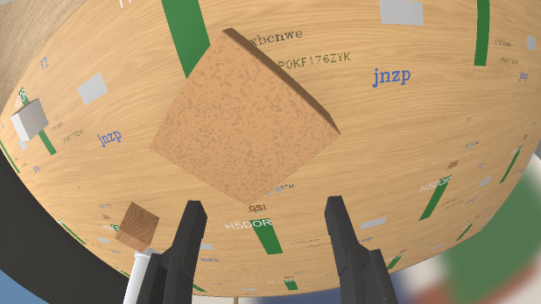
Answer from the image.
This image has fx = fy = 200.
### So is the spot at x=62, y=70 further from the camera than 30 cm, would you say? Return a boolean.
False

### So is the box @ x=242, y=122 further from the camera than 30 cm, would you say? Return a boolean.
False

### So is the spot at x=322, y=140 further from the camera than 30 cm, would you say? Return a boolean.
False

### So is the block @ x=137, y=228 further from the camera than 10 cm, would you say? Return a boolean.
True

### So is the spot at x=251, y=183 further from the camera than 7 cm, would you say? Return a boolean.
True

### So is the spot at x=228, y=63 further from the camera than 23 cm, would you say? Return a boolean.
False

